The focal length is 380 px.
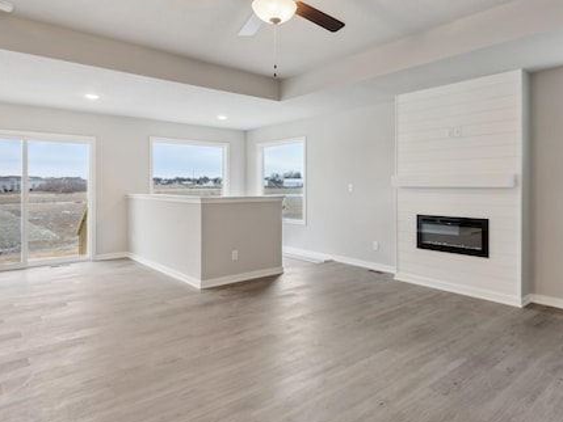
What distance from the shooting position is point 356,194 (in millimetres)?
5966

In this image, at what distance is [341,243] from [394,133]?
2.03m

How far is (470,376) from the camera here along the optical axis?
2487 millimetres

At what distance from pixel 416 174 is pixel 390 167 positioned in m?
0.67

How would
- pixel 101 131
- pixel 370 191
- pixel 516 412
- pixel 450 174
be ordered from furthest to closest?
pixel 101 131
pixel 370 191
pixel 450 174
pixel 516 412

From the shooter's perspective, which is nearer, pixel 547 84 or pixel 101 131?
pixel 547 84

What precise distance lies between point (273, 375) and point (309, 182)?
15.0 feet

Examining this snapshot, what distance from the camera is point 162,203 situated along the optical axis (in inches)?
228

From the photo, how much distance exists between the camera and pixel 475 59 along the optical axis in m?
3.41

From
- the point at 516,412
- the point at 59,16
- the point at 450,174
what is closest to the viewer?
the point at 516,412

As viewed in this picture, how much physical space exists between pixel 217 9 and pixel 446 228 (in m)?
3.49

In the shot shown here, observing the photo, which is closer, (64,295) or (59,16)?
(59,16)

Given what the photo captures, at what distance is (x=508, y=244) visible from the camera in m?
3.88

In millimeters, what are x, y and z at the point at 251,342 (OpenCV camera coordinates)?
(-225, 1056, 3186)

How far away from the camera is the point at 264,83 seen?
5.26 m

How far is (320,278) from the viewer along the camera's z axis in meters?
5.19

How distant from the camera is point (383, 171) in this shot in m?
5.49

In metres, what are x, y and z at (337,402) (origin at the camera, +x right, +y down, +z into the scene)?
(0.34, 1.12, 2.28)

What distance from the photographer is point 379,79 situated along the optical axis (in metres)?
4.20

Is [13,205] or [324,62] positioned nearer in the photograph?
[324,62]

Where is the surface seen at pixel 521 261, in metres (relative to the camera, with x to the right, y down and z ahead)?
(2.55, 0.54, 3.80)

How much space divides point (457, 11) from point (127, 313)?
4.21 meters

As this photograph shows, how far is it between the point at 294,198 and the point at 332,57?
343 cm
